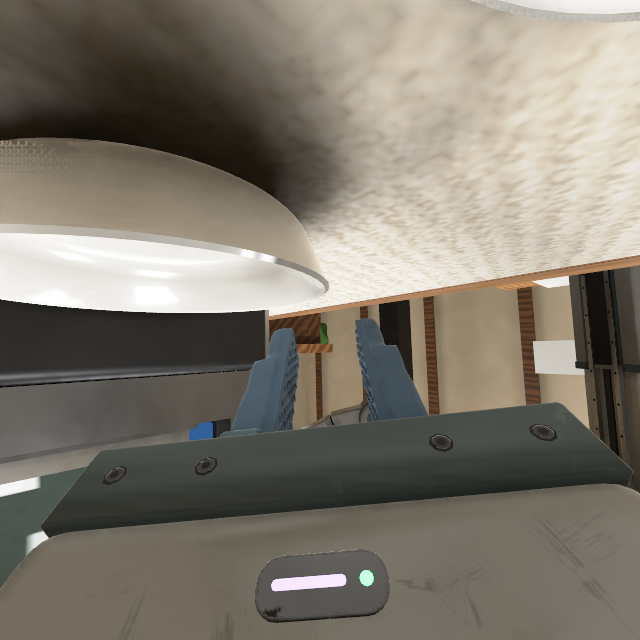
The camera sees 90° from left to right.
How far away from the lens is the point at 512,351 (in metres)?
2.797

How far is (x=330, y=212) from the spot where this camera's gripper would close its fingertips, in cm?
7.0

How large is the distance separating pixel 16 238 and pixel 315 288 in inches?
5.54

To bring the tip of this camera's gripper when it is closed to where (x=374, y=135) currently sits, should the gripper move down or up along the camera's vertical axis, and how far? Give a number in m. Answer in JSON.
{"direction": "up", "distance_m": 0.075}

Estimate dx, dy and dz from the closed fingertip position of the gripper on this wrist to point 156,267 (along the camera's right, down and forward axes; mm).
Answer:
(-109, -45, 43)

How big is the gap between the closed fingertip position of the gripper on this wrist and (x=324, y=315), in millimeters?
4474

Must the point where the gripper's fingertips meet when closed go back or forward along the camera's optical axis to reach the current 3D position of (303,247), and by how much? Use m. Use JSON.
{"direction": "back", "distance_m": 0.045}

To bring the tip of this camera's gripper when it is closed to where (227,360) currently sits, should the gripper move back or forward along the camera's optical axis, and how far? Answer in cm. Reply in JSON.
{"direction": "forward", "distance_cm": 11.7}

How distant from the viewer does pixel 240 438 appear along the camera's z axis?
0.076 metres

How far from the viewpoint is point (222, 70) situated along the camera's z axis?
0.084 metres

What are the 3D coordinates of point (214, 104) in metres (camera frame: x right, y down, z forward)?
(-0.032, -0.064, 0.095)

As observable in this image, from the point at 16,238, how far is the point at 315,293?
0.141 meters

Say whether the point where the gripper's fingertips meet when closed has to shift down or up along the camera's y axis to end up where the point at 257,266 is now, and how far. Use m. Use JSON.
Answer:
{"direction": "up", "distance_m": 0.045}

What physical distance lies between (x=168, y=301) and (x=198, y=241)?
153 mm

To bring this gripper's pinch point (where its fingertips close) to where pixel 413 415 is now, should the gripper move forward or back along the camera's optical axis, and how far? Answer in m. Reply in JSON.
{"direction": "back", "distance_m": 0.071}

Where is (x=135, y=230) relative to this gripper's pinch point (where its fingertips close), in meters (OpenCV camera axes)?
(-0.047, -0.032, -0.088)

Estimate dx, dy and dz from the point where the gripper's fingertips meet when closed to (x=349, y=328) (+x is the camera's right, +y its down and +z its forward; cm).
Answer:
(39.1, 10.3, 409.4)

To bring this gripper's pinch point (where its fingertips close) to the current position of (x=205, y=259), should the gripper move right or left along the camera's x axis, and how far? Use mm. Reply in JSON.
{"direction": "left", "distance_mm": 77}

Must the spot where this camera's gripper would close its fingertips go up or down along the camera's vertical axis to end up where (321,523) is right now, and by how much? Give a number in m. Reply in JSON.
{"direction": "down", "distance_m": 0.024}

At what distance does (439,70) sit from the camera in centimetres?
8.5
